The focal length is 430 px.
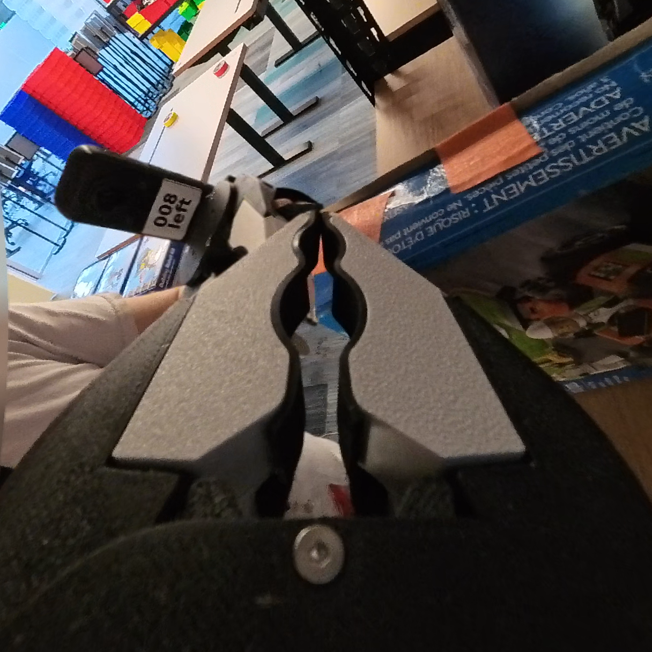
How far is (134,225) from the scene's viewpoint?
263mm

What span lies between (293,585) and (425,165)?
0.390 ft

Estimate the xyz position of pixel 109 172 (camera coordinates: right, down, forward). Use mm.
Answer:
(-125, -91, 236)

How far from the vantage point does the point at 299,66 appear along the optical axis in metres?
3.359

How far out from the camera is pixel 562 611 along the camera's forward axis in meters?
0.052

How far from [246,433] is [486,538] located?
0.118ft

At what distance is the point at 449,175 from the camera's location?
12.5cm

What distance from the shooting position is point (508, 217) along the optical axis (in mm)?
112

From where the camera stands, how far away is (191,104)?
2242mm

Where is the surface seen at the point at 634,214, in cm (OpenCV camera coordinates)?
(8.0, -3.1, 10.9)

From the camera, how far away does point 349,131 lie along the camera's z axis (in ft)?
8.296

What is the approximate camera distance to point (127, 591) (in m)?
0.053

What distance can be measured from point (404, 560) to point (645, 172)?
3.94 inches

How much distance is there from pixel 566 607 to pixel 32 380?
0.394m

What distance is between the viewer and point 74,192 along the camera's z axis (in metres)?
0.231

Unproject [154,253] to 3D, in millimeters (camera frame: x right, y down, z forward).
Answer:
(-654, -303, 1621)

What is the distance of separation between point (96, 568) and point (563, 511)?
0.058m
